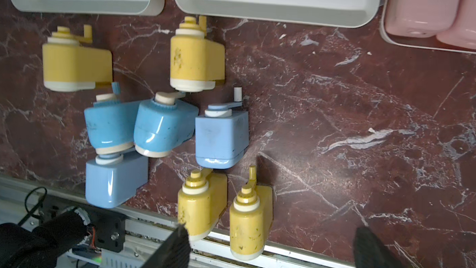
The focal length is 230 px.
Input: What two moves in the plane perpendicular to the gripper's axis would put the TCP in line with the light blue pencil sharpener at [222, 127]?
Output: Left 6.2 cm / down 6.1 cm.
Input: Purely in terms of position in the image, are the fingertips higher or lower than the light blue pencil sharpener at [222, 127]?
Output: Lower.
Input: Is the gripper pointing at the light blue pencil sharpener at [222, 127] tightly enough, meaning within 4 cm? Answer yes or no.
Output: No.
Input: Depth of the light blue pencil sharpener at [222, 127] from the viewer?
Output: ~28.8 cm.
